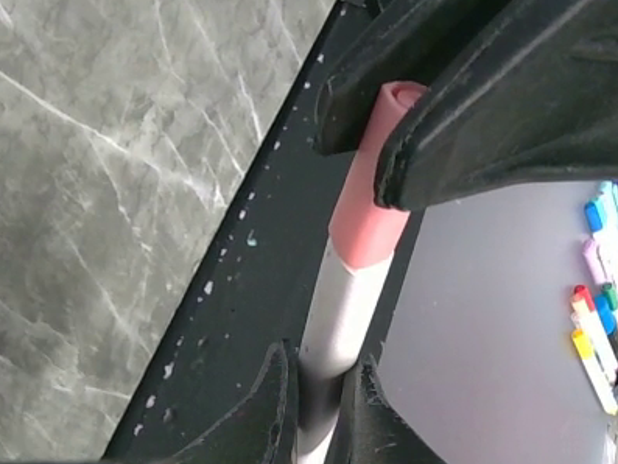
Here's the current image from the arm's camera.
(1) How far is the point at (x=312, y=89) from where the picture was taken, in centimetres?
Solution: 32.0 cm
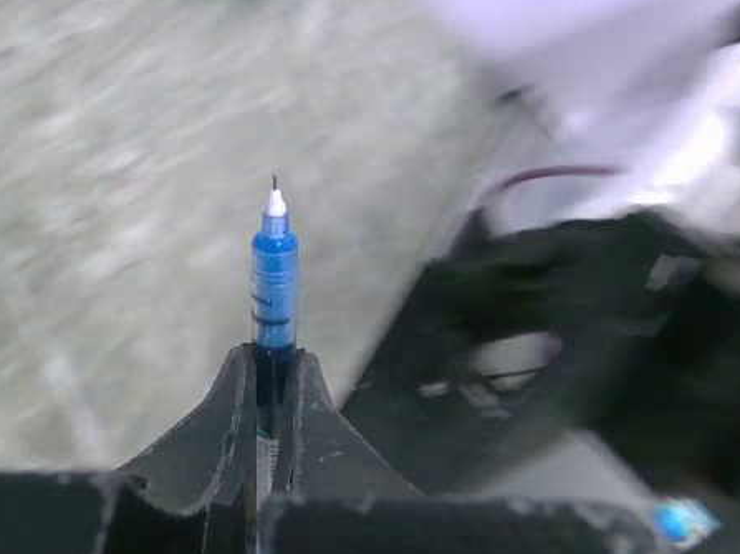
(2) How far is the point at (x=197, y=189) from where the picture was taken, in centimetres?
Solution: 40.4 cm
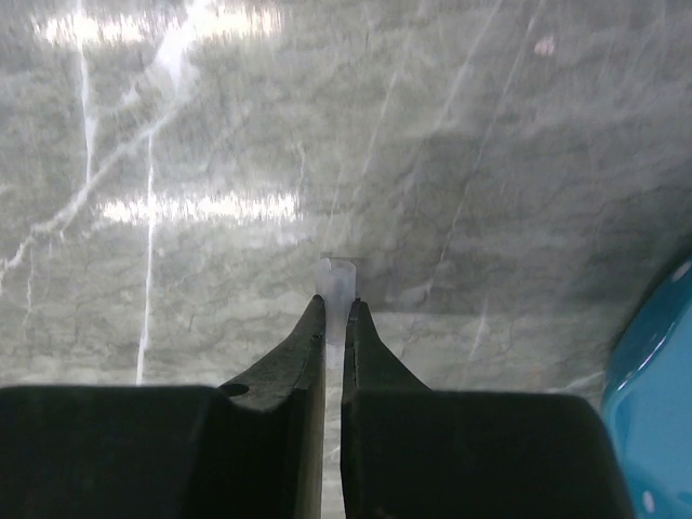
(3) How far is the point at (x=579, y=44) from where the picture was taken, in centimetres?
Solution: 11.1 cm
